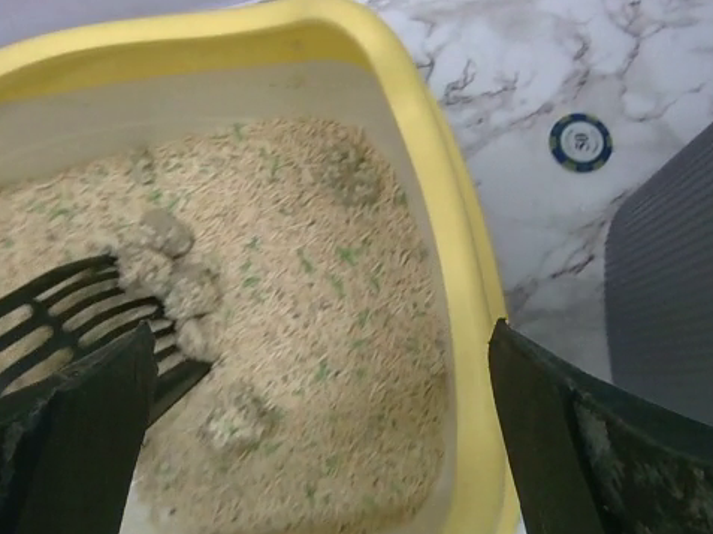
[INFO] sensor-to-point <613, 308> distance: 0.344 meters.
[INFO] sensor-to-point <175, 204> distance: 0.337 meters.
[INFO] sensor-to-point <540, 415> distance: 0.115 meters.
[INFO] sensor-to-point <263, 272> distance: 0.327 meters.
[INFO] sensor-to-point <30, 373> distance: 0.291 meters.
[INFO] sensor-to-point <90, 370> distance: 0.117 meters.
